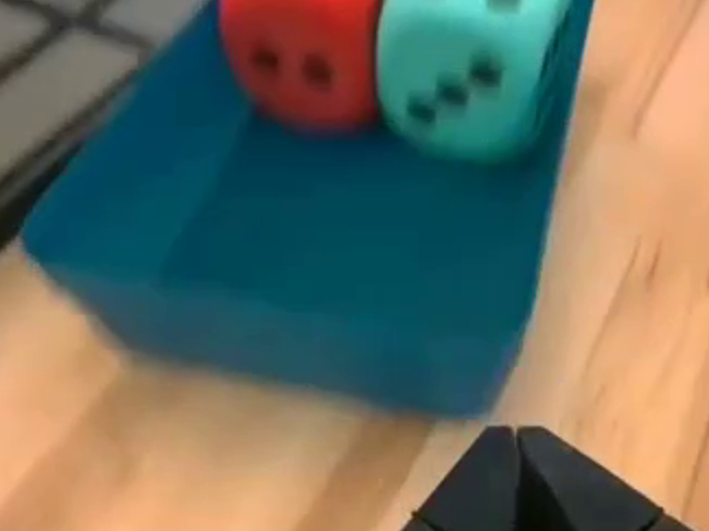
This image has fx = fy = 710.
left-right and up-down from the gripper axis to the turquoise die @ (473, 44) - Left: 0.1 inches / up: 2.7 inches
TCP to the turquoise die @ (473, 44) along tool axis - 9.7 inches
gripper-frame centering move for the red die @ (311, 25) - Left: 3.1 inches / up: 3.0 inches
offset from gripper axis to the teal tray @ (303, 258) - Left: 3.3 inches / down: 1.1 inches
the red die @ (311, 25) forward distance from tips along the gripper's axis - 10.3 inches
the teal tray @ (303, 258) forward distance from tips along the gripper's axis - 9.0 inches
